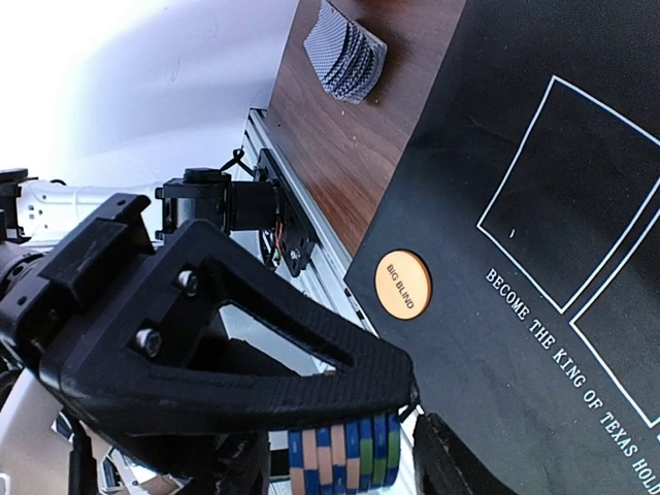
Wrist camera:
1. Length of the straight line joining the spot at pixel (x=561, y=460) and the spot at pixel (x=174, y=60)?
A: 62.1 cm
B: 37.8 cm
A: 62.1 cm
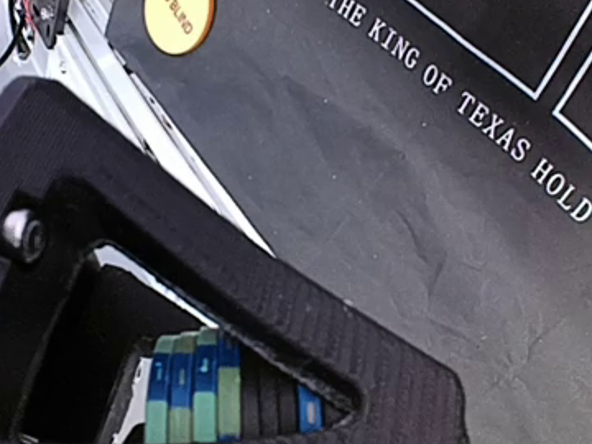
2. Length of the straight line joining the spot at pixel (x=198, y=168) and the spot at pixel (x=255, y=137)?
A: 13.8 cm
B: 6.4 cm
B: 6.4 cm
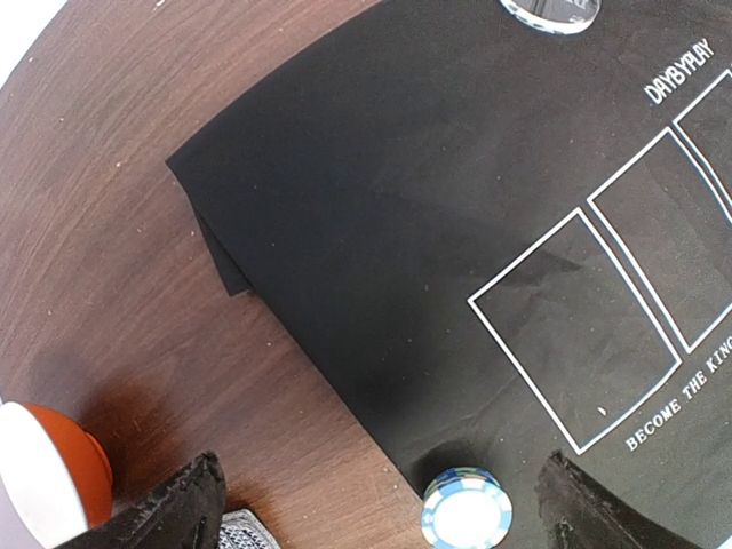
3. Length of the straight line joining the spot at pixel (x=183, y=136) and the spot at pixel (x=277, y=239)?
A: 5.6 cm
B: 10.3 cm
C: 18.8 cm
B: 10.3 cm
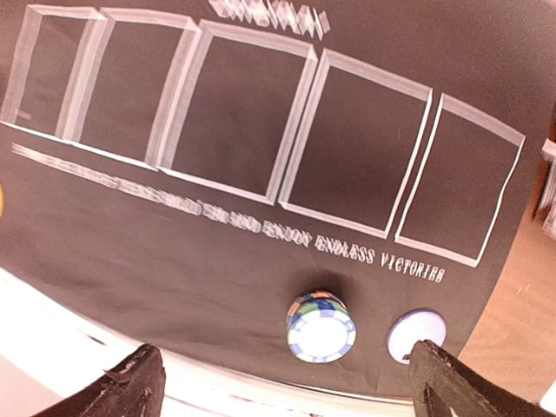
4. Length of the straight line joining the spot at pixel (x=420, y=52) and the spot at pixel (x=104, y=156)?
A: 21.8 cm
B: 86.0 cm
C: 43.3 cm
A: 21.8 cm
